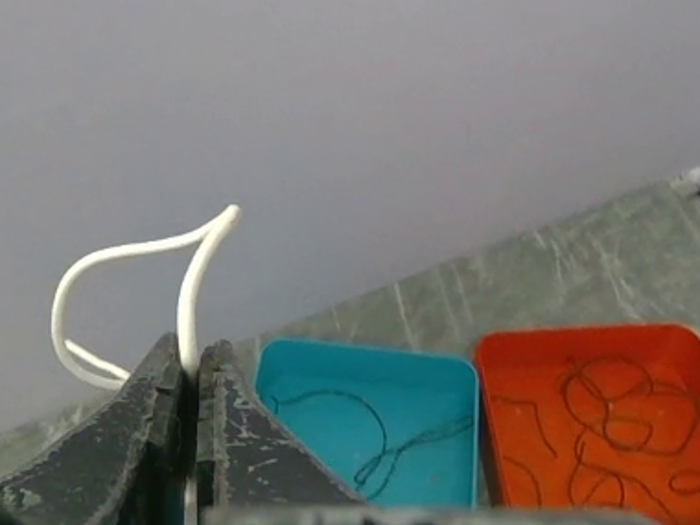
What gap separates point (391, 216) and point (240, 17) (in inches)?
10.66

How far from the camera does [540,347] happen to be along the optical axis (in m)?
0.719

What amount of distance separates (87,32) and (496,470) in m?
0.447

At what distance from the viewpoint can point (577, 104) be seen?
2.502 feet

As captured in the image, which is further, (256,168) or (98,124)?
(256,168)

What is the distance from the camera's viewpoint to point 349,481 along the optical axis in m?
0.666

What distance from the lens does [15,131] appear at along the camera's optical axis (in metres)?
0.512

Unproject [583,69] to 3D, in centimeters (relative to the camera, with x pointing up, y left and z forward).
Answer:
(17.1, -20.2, 73.5)

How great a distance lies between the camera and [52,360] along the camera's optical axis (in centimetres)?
67.2

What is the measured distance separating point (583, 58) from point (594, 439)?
1.068ft

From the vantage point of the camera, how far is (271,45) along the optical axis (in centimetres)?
56.5

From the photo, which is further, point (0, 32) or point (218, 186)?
point (218, 186)

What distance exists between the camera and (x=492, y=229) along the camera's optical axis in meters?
0.836

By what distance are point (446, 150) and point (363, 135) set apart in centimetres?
9.6

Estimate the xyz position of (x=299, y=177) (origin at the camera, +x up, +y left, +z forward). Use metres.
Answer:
(0.071, 0.044, 0.664)

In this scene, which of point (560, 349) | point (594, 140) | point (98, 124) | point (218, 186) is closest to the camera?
point (98, 124)

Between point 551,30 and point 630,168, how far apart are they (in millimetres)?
244

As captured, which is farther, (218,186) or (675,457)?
(675,457)

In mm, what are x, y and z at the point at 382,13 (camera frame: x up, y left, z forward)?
(183, -22, 592)

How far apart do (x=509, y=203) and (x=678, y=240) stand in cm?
17.8

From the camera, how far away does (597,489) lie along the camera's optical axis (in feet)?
2.157

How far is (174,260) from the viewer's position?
660 mm

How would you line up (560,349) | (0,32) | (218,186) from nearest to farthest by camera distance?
1. (0,32)
2. (218,186)
3. (560,349)
